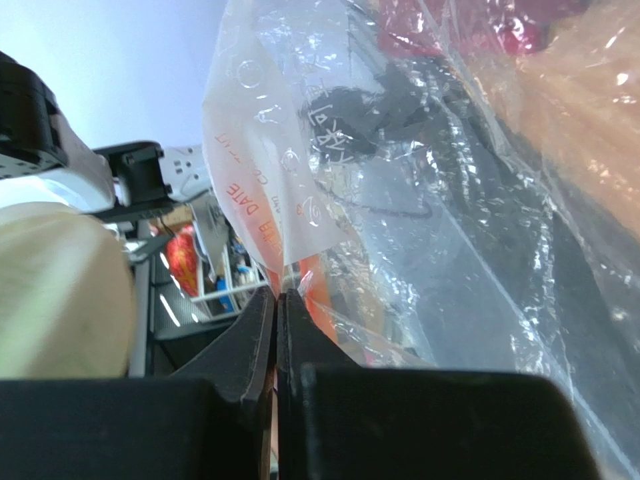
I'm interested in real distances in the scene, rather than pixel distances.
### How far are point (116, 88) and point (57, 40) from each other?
12.2 cm

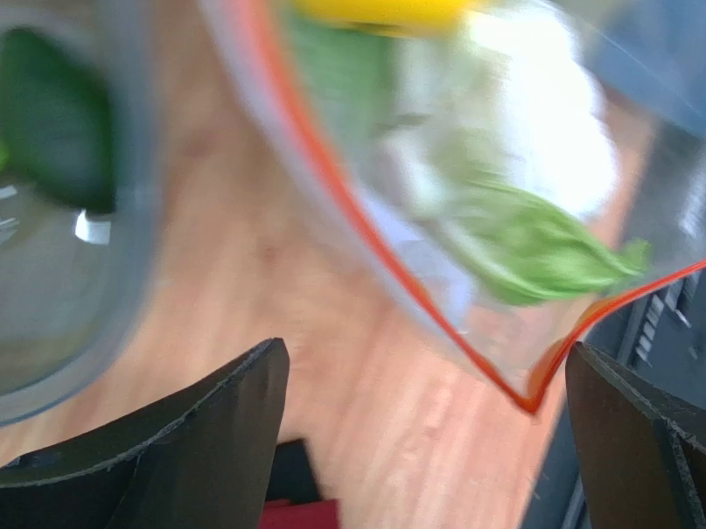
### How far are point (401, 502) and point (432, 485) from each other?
2.1 cm

